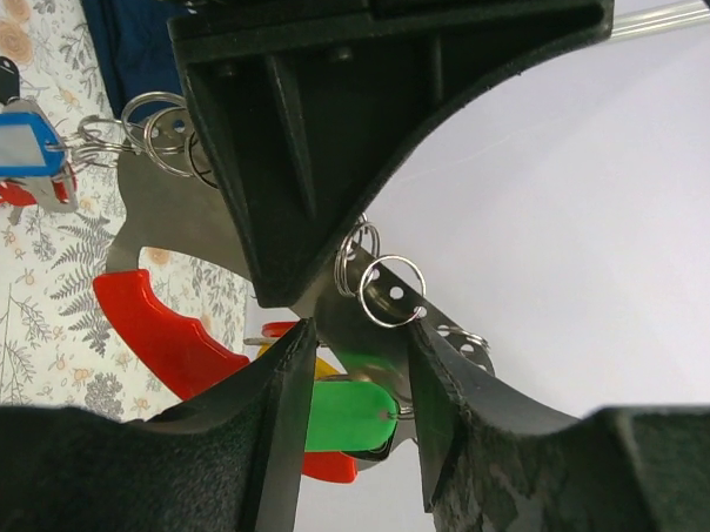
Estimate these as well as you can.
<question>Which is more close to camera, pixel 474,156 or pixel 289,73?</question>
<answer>Pixel 289,73.</answer>
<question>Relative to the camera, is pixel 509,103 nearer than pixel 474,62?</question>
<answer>Nope.</answer>
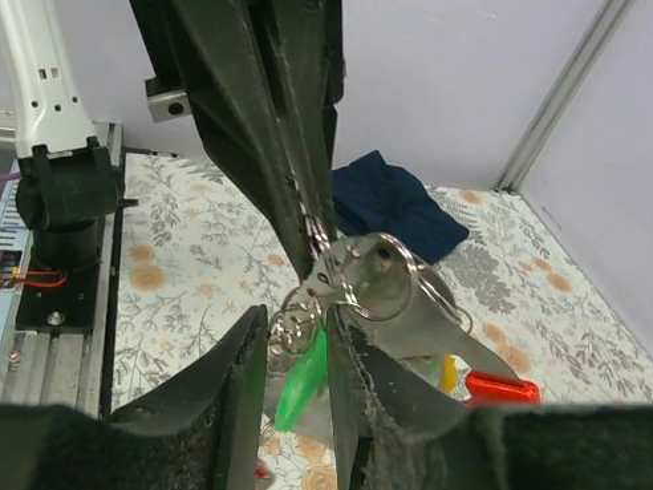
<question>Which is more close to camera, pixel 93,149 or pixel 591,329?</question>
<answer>Pixel 93,149.</answer>
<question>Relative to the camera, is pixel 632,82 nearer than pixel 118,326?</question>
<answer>Nope.</answer>
